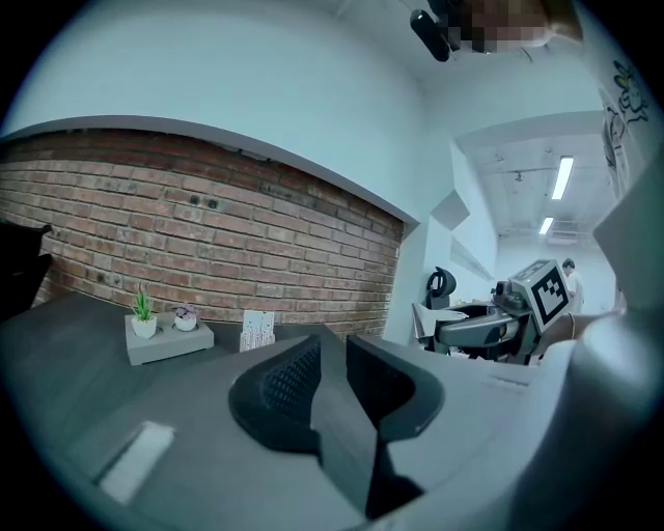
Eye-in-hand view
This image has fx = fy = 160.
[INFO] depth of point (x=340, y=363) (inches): 18
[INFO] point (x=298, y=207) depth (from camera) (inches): 25
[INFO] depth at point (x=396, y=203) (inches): 30
